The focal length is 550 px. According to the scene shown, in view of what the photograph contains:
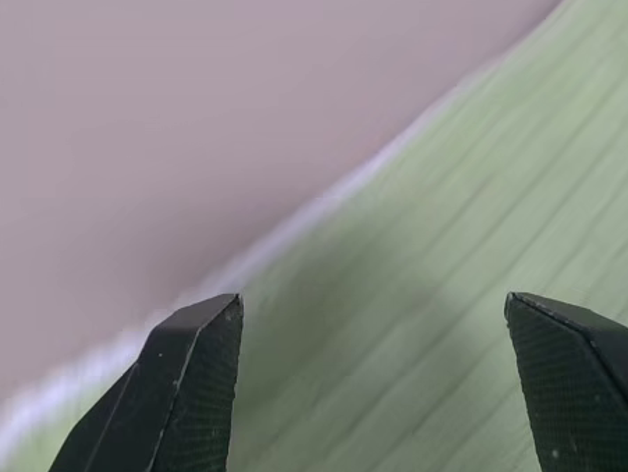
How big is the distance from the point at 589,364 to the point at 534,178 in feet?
0.33

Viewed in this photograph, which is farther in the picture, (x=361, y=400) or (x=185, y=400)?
(x=361, y=400)

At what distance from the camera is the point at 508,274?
146mm

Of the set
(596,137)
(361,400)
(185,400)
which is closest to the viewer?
(185,400)

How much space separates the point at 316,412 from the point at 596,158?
0.12m

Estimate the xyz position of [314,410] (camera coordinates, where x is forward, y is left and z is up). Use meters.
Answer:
(0.122, 0.000, -0.039)

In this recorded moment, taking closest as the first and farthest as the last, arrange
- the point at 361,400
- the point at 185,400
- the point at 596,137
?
the point at 185,400, the point at 361,400, the point at 596,137

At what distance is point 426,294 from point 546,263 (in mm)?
37

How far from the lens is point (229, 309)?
3.58 inches

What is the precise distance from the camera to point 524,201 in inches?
6.17

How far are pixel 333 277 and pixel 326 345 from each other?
18mm

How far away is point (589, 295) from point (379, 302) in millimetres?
60

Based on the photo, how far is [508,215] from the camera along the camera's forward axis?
154mm

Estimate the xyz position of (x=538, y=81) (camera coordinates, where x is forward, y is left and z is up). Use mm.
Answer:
(180, -73, 50)

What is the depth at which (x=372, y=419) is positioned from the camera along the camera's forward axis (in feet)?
0.39

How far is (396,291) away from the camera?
0.14 metres

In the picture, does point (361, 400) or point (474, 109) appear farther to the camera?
point (474, 109)

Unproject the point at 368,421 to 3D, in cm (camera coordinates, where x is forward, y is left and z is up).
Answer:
(12.0, -1.2, -4.1)

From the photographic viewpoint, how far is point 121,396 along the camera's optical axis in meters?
0.07

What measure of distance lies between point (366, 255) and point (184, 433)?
0.08 m

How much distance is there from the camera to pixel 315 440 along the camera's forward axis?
11.8 centimetres

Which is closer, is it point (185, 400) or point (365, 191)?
point (185, 400)

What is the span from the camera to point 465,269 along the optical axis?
0.14m
